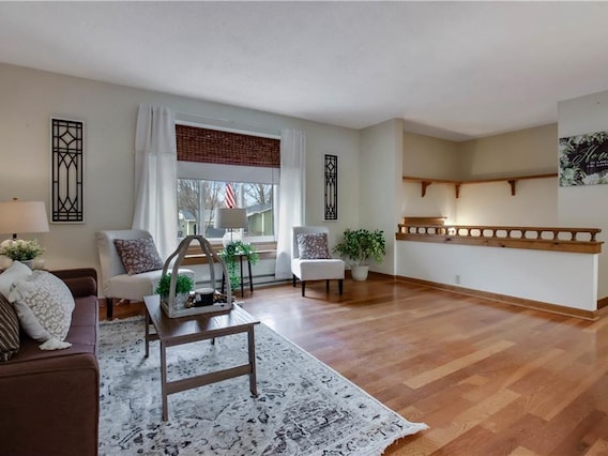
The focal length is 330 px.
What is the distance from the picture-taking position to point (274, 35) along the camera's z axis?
2852 millimetres

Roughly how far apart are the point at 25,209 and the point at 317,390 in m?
2.91

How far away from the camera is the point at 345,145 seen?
5.91 metres

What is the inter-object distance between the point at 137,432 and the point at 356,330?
6.58 ft

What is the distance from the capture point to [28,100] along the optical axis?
345 cm

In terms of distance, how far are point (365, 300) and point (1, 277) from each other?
3.51 meters

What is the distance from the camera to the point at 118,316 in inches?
139

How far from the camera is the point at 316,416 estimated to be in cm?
179

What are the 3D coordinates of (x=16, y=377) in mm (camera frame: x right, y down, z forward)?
(-954, 496, 1086)

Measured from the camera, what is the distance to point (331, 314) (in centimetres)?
364

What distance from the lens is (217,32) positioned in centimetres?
281

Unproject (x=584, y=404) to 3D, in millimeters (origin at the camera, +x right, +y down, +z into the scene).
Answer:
(1635, 1024, 1945)

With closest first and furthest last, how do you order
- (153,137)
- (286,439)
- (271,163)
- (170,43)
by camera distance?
(286,439), (170,43), (153,137), (271,163)

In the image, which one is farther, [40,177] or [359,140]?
[359,140]

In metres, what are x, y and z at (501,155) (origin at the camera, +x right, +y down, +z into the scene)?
(3.81, -1.40, 6.44)

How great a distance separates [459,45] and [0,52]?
4.33m

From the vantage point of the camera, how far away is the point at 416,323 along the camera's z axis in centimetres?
333

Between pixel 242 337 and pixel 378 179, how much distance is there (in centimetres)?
380

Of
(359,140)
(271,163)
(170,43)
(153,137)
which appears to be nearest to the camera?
(170,43)

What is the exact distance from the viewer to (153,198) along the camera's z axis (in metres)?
4.11

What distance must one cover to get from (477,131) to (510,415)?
18.5 ft

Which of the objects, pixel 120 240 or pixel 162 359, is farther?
pixel 120 240

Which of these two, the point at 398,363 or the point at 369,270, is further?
the point at 369,270
